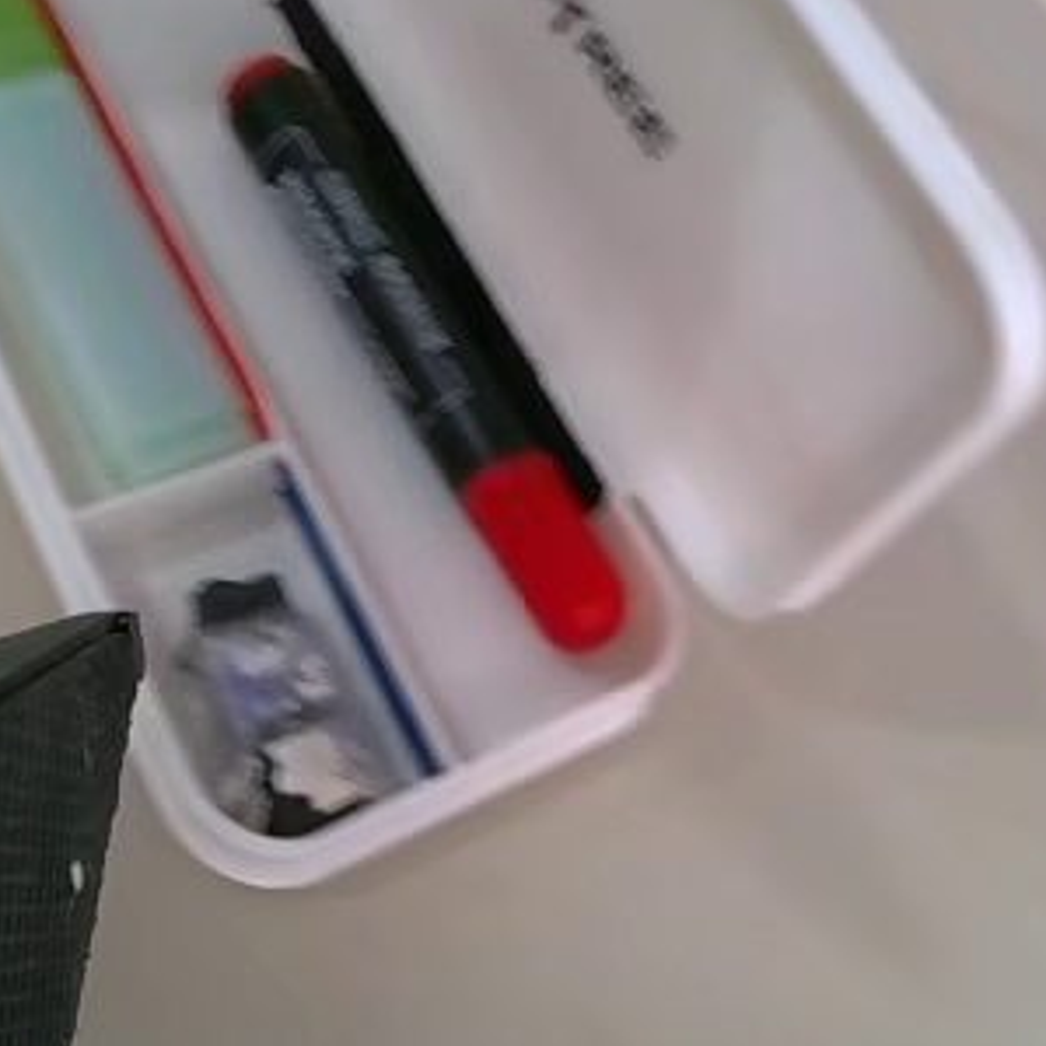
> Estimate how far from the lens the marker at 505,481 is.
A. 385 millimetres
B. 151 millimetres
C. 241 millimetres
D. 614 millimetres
C
